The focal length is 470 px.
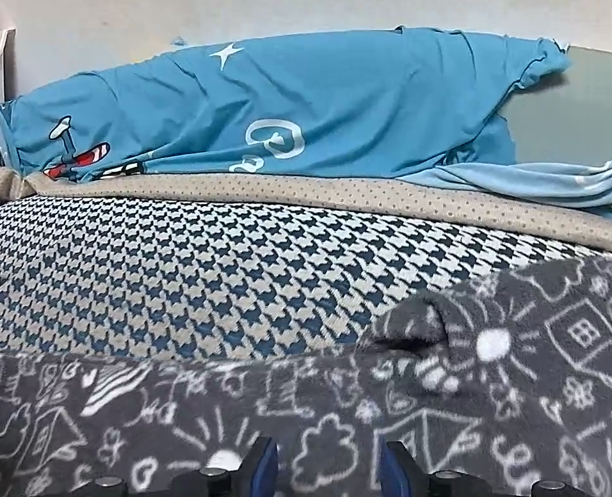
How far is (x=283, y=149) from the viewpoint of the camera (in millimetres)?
508

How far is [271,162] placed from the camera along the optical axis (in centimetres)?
51.4

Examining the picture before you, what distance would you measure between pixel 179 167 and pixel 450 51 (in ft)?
1.099

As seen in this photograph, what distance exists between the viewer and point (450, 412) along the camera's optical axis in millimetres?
178

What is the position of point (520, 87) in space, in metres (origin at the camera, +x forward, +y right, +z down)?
(0.385, 0.187, -0.152)

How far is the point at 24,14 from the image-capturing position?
2.517 feet

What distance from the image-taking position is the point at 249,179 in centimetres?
51.2

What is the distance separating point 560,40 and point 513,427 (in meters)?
0.384

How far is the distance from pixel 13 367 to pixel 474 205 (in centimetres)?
37.2

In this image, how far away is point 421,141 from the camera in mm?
436

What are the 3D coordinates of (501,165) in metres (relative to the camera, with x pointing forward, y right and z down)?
(0.402, 0.172, -0.079)

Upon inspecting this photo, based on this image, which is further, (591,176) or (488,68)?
(488,68)

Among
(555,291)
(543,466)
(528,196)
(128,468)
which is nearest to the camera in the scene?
(543,466)

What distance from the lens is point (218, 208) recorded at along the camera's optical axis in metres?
0.505

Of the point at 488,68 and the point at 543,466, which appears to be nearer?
the point at 543,466

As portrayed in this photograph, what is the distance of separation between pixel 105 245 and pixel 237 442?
334mm

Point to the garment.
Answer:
(580, 375)

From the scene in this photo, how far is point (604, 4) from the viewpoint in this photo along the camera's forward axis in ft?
1.234
